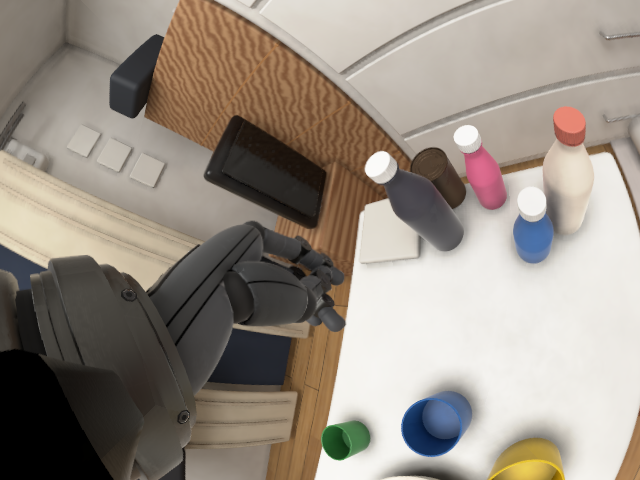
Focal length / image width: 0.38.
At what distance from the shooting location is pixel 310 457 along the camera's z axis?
3.711 ft

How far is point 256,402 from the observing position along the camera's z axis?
45.34 inches

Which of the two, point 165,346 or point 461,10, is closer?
point 165,346

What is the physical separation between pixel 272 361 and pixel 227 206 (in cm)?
106.5

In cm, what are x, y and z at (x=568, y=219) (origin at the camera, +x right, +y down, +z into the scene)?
(30.9, -2.5, 18.9)

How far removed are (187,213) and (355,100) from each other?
114.4 cm

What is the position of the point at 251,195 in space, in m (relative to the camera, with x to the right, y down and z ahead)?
(-0.257, -0.167, 0.878)

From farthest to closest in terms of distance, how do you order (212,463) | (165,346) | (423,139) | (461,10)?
(212,463) → (423,139) → (461,10) → (165,346)

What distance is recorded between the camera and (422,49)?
545 mm

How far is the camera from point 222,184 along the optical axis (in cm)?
81.4

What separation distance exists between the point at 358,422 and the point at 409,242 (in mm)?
350

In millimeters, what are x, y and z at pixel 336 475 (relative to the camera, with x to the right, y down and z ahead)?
(34, 485, 334)

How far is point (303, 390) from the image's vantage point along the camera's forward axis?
141.4cm

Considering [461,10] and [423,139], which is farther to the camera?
[423,139]

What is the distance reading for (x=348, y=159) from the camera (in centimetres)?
115.9

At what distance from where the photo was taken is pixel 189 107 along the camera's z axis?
0.908 m

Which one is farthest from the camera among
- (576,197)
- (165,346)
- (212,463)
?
(212,463)

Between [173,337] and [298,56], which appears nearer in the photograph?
[173,337]

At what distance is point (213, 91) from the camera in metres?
0.820

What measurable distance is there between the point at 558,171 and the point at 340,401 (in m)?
0.514

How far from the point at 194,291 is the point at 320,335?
155.4 centimetres

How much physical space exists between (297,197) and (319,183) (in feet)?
0.517

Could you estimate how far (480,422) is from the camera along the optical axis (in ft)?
0.736
